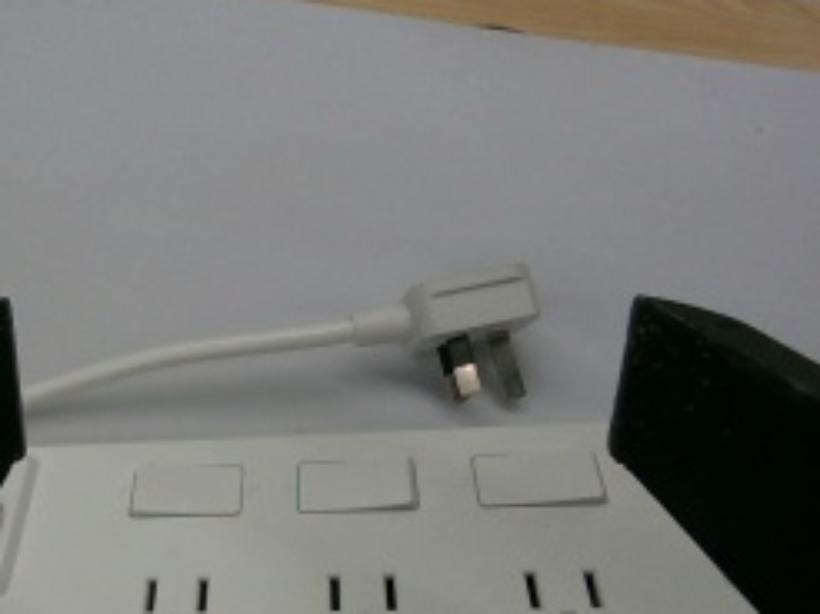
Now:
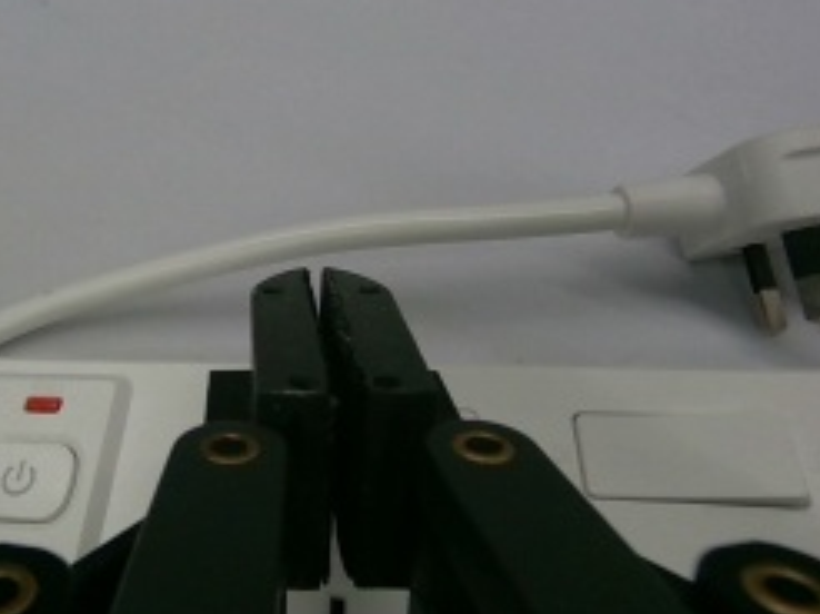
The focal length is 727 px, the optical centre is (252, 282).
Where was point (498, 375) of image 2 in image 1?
[258, 442]
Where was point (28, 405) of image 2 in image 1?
out of view
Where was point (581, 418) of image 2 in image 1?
[303, 466]
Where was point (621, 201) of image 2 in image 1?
[350, 323]
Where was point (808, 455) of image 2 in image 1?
[423, 479]
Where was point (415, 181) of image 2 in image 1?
[245, 306]
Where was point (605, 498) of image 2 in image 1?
[306, 512]
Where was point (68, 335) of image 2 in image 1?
hidden
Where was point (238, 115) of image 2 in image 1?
[128, 260]
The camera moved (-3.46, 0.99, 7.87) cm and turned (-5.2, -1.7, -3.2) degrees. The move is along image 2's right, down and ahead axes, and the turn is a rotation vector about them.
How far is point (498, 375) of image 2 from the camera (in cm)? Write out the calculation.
Match in image 1: (258, 442)
Lens distortion: small
With the camera's turn undone = (258, 442) rotated by (5.2, 1.7, 3.2) degrees = (272, 375)
Disparity in x = 272 - 498 = -226 px
Pixels from centre = 272 - 252 = 20 px
Depth = (focal length * move right - pixels from centre * move ahead) / disparity = (727 * (-3.46) - 20 * 7.87) / (-226) = (-2515.42 - 157.4) / (-226) = -2672.82 / (-226) = 11.8 cm
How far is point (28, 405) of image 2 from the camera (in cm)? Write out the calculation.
Match in image 1: out of view, so can't triangulate
Depth by eye: about 12.5 cm
